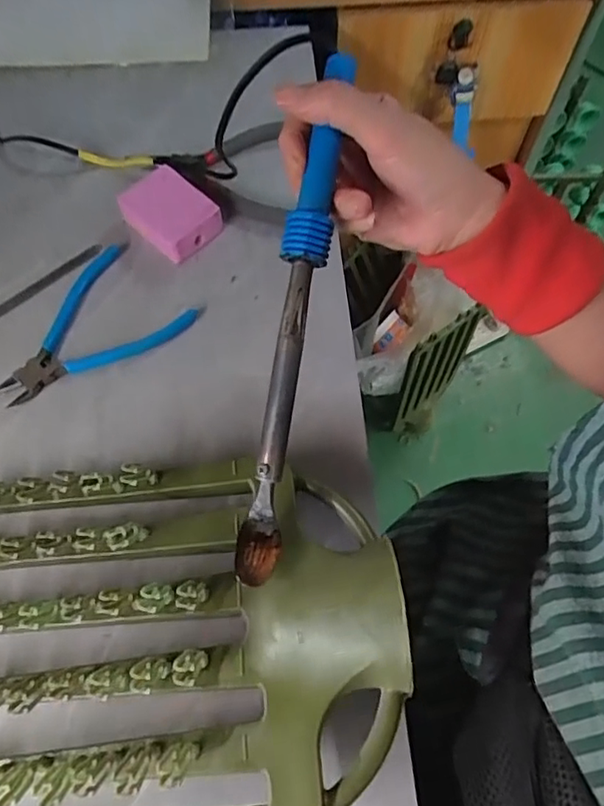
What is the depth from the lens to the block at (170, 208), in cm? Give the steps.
Edges: (138, 181), (206, 245)
True size across the line of sight: about 7.9 cm
Apparent size = sqrt((206 - 138)^2 + (245 - 181)^2) = 93 px
Focal length: about 580 px
Depth = focal length * true size / apparent size = 580 * 7.9 / 93 = 49.3 cm
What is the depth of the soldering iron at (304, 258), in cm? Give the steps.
Edges: (338, 54), (249, 588)
True size across the line of sight: about 29.3 cm
Apparent size = sqrt((338 - 249)^2 + (588 - 54)^2) = 541 px
Depth = focal length * true size / apparent size = 580 * 29.3 / 541 = 31.4 cm
